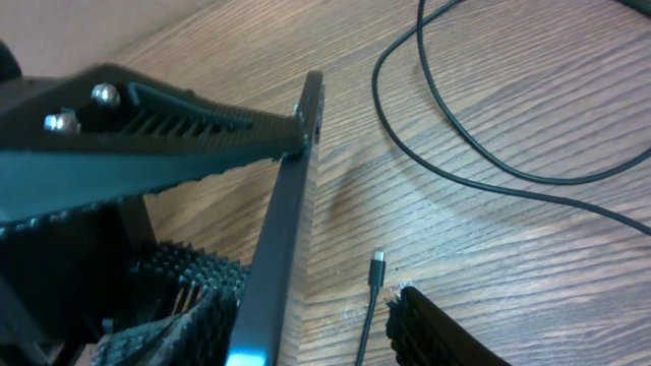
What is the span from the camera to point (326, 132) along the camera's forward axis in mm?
317

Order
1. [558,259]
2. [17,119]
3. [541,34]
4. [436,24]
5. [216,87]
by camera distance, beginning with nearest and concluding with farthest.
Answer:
1. [17,119]
2. [558,259]
3. [541,34]
4. [436,24]
5. [216,87]

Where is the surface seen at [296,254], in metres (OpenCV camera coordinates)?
(-0.006, 0.016, 0.071)

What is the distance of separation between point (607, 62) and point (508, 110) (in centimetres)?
8.4

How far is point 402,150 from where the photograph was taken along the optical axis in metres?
0.290

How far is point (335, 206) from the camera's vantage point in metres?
0.292

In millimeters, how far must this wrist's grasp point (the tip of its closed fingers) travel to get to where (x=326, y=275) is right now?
186

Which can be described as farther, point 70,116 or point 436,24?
point 436,24

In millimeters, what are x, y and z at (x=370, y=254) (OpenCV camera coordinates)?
(39, 60, 271)

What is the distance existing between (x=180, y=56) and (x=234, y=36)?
2.97 inches

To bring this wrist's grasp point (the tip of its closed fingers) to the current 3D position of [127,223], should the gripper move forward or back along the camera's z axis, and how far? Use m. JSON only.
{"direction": "forward", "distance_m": 0.046}

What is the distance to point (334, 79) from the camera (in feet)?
1.094

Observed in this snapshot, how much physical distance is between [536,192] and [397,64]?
0.545ft

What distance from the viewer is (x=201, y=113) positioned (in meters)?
0.104

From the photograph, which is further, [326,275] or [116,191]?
[326,275]

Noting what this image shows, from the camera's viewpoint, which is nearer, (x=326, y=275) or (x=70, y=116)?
(x=70, y=116)

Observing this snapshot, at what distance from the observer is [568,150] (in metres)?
0.252

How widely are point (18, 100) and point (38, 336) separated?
0.073 meters

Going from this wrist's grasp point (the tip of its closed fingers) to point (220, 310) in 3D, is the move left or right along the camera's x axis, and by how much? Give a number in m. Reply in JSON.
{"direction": "left", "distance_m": 0.024}

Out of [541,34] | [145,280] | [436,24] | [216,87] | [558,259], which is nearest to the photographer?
[145,280]

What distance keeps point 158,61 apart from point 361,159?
0.991 feet

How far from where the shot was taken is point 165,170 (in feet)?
0.273

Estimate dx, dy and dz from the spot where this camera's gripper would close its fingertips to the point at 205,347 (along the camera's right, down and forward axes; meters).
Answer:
(-0.024, -0.001, -0.027)

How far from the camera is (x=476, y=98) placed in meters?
0.285

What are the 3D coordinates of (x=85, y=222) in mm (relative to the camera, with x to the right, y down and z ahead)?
(-87, 15, 120)

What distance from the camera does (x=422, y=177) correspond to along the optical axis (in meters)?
0.278

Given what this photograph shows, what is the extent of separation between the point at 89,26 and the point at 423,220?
454 millimetres
